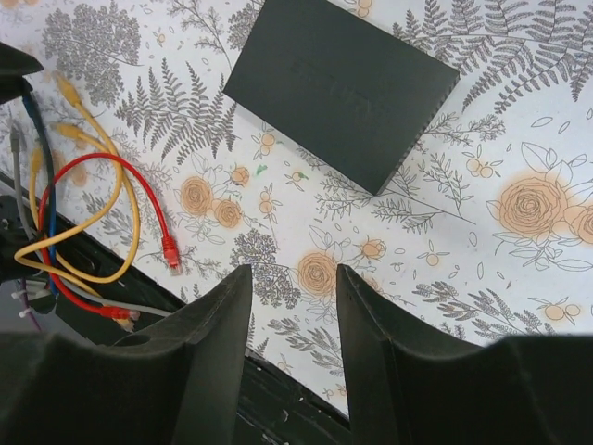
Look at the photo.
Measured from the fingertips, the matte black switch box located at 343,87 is 173 millimeters away.
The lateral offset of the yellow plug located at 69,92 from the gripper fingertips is 260 millimeters left.
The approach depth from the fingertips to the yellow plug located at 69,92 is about 299 millimeters.
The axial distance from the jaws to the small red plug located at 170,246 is 143 millimeters.
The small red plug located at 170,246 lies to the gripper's left.
